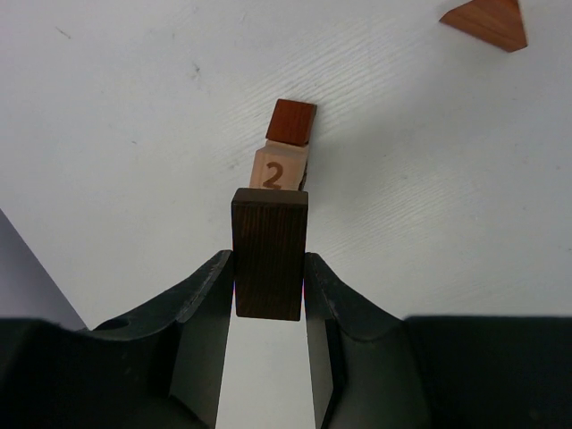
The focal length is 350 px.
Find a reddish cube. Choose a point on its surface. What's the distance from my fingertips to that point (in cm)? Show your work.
Where the fingertips would meet: pixel (269, 260), depth ≈ 14.9 cm
Reddish cube: pixel (292, 121), depth ≈ 26.3 cm
Ahead = object depth - fingertip depth = 26.3 - 14.9 = 11.4 cm
Right of the fingertips ≈ 1.3 cm
Down from the fingertips ≈ -9.1 cm
Straight-line distance = sqrt(ahead^2 + right^2 + down^2) = sqrt(11.4^2 + 1.3^2 + (-9.1)^2) = 14.6 cm
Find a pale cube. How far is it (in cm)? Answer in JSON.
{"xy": [273, 170], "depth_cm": 23.0}
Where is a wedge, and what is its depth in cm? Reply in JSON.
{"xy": [487, 22], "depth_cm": 23.5}
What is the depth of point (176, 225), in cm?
35.8
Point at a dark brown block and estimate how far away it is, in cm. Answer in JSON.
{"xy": [269, 255], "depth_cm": 14.5}
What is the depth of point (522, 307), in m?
0.317
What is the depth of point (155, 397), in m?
0.062
